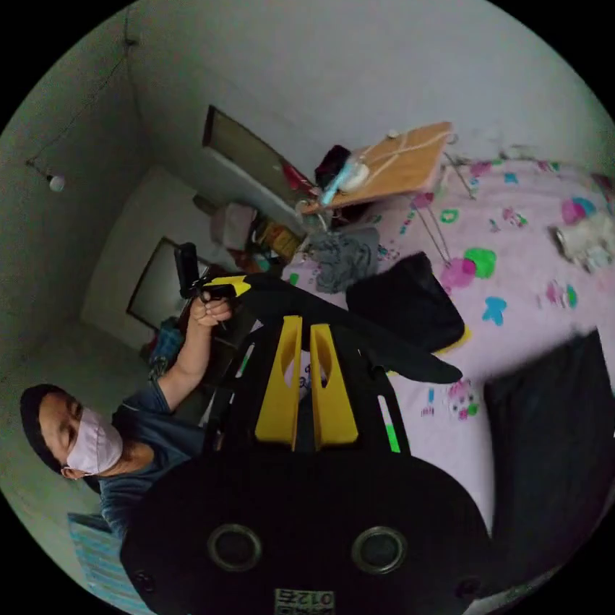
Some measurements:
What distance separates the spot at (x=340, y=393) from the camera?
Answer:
Roughly 7.1 centimeters
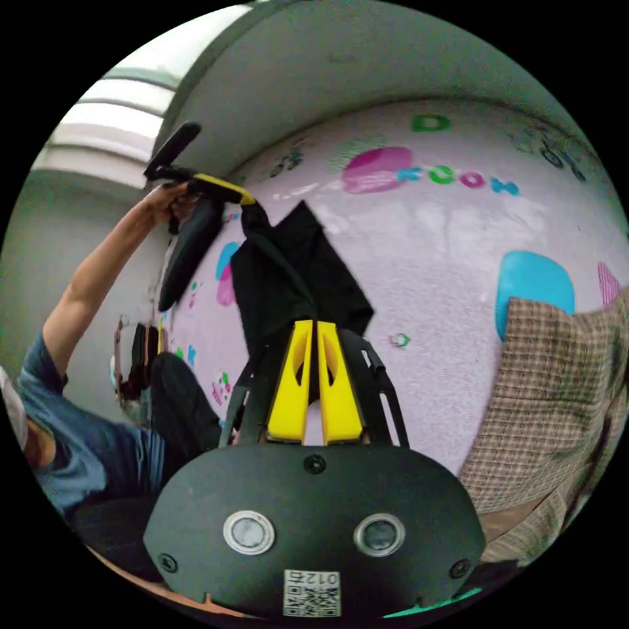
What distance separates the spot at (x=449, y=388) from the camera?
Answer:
Roughly 16.4 centimeters
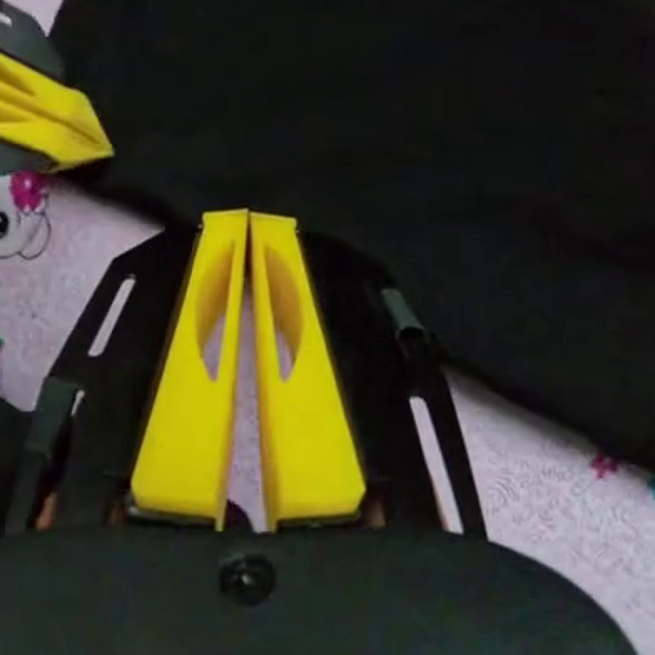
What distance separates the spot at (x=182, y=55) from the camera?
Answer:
Roughly 16.4 centimeters
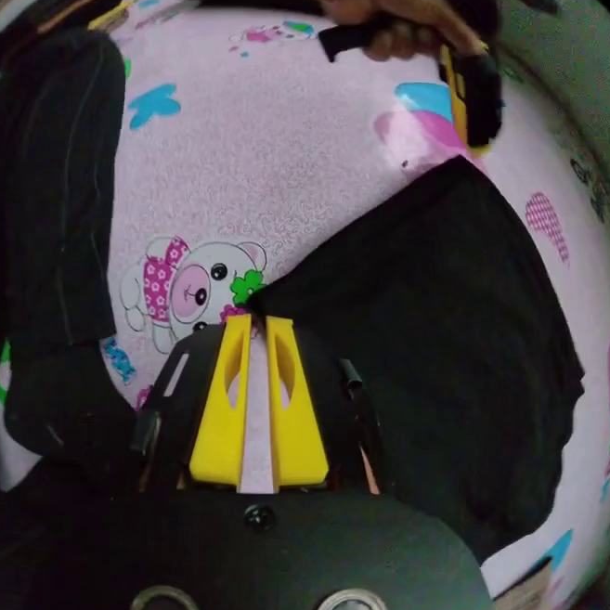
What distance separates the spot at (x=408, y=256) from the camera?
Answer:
Roughly 18.1 centimeters
